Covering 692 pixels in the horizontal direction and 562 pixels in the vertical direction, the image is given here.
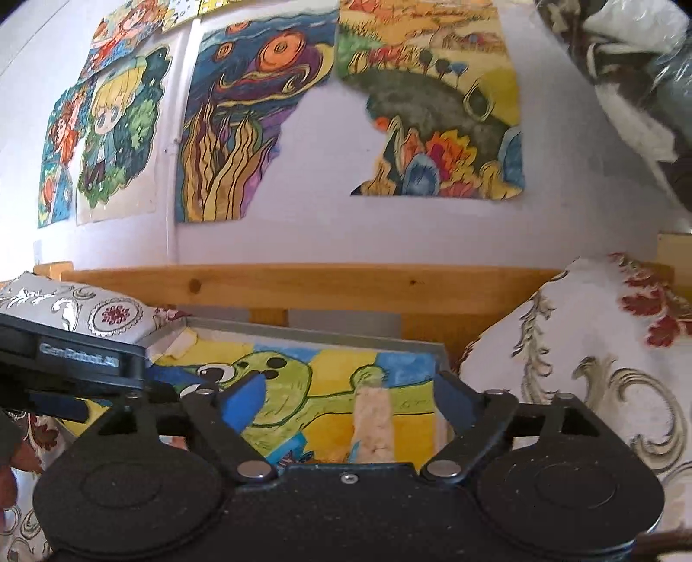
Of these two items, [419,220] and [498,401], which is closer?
[498,401]

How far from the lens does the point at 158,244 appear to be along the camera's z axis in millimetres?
471

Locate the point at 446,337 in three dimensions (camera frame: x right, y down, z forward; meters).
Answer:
(0.111, 0.046, 0.358)

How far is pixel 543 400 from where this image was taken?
0.196 meters

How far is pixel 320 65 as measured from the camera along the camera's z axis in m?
0.385

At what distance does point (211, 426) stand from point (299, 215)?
39.2 cm

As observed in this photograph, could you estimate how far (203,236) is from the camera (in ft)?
1.501

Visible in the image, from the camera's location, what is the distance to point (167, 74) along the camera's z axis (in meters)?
0.416

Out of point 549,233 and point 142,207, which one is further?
point 142,207

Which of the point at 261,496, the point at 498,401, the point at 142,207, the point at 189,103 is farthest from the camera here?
the point at 142,207

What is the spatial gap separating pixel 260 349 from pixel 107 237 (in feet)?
1.359

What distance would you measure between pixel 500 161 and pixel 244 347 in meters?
0.416

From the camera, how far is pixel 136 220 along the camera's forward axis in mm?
472

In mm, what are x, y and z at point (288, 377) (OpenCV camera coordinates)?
(-66, 86, 336)

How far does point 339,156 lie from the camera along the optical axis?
410 millimetres

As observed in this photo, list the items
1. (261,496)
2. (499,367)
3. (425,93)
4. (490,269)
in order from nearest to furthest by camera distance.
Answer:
(261,496)
(499,367)
(490,269)
(425,93)

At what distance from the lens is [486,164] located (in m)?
0.381

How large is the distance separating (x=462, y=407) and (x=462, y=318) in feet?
0.858

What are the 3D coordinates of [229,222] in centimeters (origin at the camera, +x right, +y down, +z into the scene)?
(-17.8, -11.1, 44.8)

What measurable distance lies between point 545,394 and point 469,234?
25.5 cm

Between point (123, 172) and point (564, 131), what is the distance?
74.0 centimetres

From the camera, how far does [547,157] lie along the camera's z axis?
362mm

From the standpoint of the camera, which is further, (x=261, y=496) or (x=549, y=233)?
(x=549, y=233)
